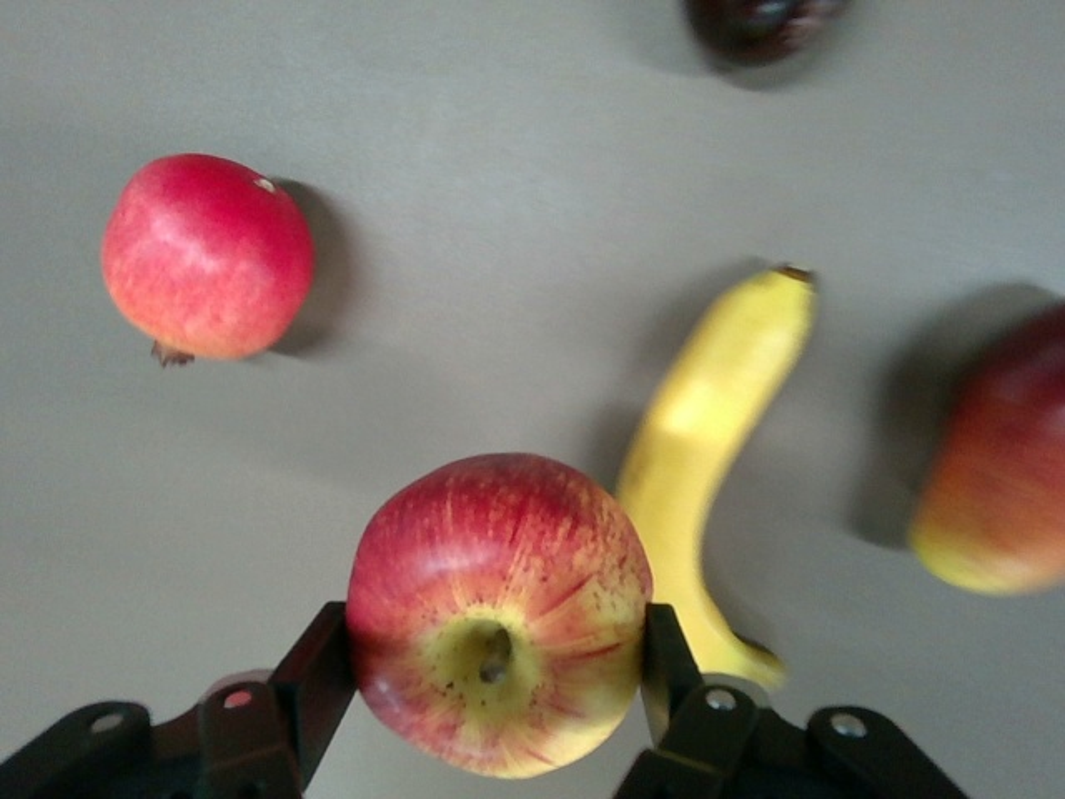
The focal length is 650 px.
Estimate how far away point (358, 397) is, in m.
0.308
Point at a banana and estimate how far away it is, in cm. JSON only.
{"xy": [744, 345], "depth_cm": 24.2}
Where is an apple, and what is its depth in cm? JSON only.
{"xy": [501, 583], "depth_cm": 12.9}
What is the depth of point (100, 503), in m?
0.344
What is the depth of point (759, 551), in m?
0.298
